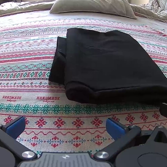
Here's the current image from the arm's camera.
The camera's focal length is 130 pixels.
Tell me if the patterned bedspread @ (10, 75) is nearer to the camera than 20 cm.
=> no
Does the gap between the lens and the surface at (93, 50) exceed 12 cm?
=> yes
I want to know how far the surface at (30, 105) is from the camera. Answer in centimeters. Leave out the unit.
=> 18.5
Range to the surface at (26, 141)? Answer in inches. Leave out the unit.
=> 5.6
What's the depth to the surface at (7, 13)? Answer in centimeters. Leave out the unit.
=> 88.7
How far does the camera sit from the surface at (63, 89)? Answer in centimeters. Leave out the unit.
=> 21.5
